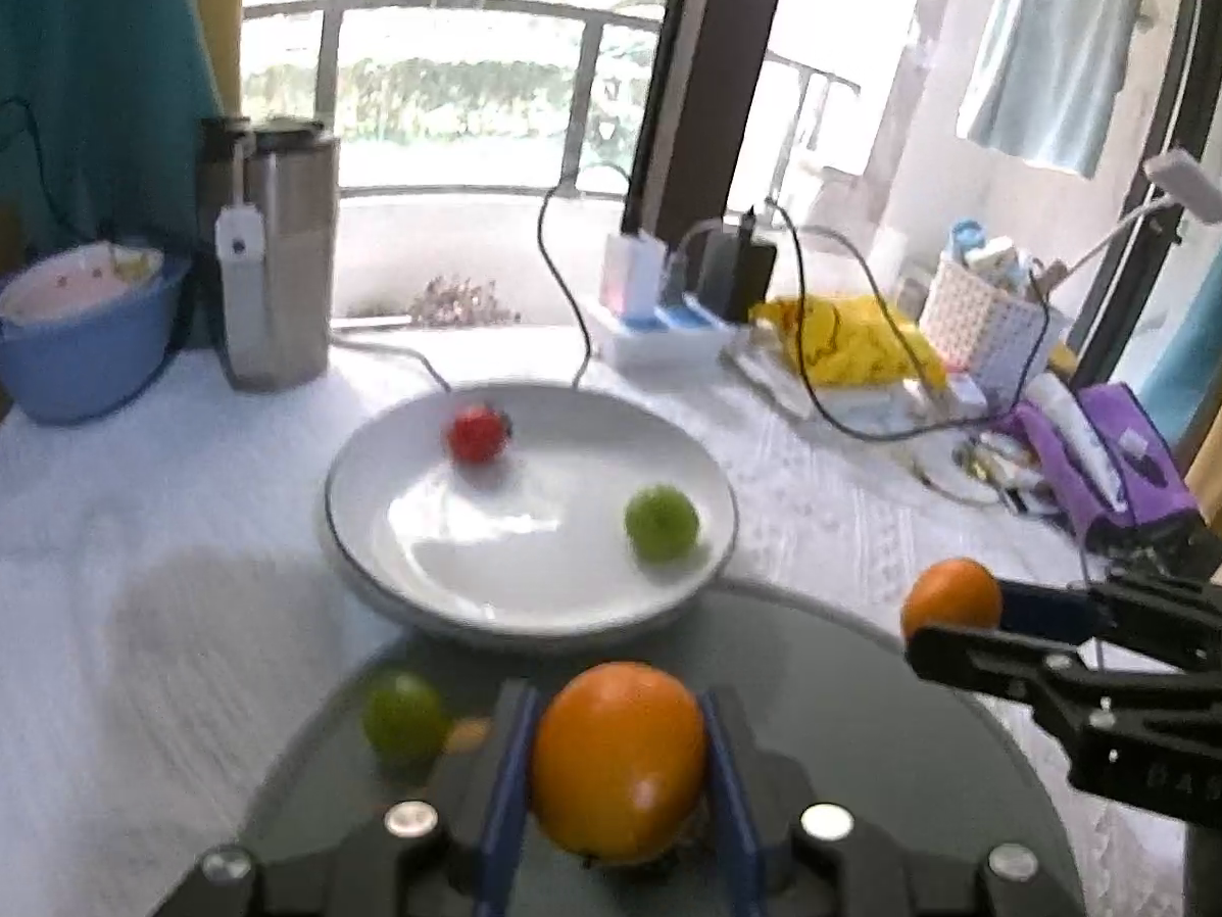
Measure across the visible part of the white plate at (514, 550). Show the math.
Real size ~ 17.1 cm
Edges: (325, 509), (736, 521)
Size in the image = sqrt((736 - 325)**2 + (521 - 509)**2) = 411 px
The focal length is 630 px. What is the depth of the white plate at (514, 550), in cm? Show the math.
Distance = focal length * real size / size in the image = 630 * 17.1 / 411 = 26.2 cm
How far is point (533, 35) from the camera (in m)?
1.364
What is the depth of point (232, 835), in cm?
15.8
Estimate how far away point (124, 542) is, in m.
0.229
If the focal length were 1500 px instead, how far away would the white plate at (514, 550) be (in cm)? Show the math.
Distance = focal length * real size / size in the image = 1500 * 17.1 / 411 = 62.4 cm
